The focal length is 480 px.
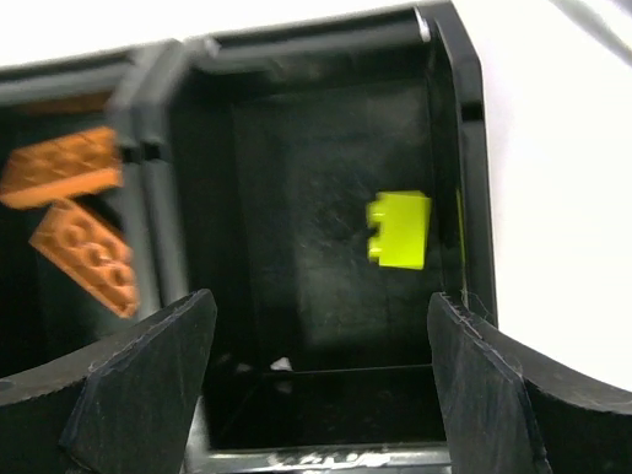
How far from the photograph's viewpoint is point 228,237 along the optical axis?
224 mm

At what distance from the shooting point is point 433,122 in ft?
0.721

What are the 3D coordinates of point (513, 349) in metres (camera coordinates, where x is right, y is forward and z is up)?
(0.040, 0.096, -0.023)

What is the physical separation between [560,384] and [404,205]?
5.17 inches

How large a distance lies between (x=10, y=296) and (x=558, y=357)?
28.2 centimetres

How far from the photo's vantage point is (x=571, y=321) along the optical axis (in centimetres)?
23.6

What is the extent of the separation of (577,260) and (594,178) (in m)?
0.041

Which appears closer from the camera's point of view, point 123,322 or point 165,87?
point 165,87

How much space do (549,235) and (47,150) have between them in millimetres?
257

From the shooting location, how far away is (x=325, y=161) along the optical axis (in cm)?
24.0

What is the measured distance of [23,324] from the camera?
256 mm

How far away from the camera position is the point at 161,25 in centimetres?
24.8

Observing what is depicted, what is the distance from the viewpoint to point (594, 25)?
0.727 ft

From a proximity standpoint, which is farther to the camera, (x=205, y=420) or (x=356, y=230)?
(x=356, y=230)

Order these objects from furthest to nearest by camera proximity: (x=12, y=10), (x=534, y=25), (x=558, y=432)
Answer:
(x=12, y=10), (x=534, y=25), (x=558, y=432)

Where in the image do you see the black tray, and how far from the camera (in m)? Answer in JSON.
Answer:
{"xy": [455, 161], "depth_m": 0.166}

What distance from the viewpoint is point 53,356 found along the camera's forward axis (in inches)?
10.75

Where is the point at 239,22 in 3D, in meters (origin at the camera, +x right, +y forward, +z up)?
(-0.037, 0.241, 0.106)
